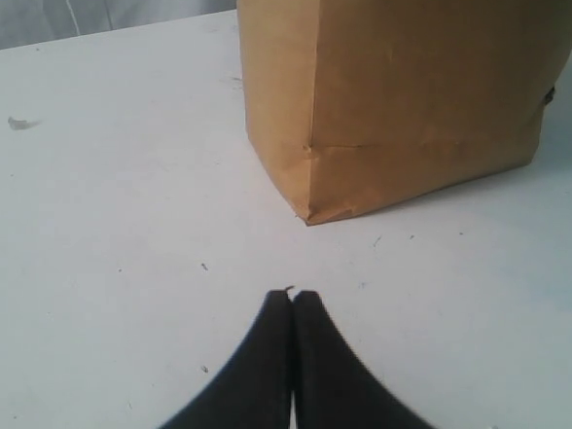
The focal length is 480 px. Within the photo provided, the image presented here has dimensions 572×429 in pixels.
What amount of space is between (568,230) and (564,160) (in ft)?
0.330

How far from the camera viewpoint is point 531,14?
313 millimetres

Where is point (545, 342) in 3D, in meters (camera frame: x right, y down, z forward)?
(0.157, 0.078, 0.296)

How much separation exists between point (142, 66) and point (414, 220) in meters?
0.417

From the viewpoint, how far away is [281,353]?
0.089 meters

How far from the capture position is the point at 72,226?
393 millimetres

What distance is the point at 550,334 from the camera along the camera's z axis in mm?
302

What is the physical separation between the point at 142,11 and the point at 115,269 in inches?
21.96

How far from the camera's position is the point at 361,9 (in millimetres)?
287

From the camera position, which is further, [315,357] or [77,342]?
[77,342]

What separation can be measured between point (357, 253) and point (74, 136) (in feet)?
1.058

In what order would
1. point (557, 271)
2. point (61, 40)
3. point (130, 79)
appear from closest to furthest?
point (557, 271) → point (130, 79) → point (61, 40)

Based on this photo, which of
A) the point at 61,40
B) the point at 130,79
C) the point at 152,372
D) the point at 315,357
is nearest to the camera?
the point at 315,357

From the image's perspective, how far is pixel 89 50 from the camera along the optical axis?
657 millimetres

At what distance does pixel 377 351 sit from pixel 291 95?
0.179 meters

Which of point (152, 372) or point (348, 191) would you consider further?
point (348, 191)

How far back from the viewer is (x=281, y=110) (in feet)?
1.165

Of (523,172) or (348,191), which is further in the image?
(523,172)

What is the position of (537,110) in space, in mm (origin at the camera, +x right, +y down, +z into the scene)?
(198, -82, 377)

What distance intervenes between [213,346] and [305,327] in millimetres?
214

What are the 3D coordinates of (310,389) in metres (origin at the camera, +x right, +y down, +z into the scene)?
(0.004, 0.028, 0.077)

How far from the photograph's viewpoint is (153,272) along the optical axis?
350 mm

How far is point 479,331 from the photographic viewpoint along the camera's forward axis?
0.304 meters
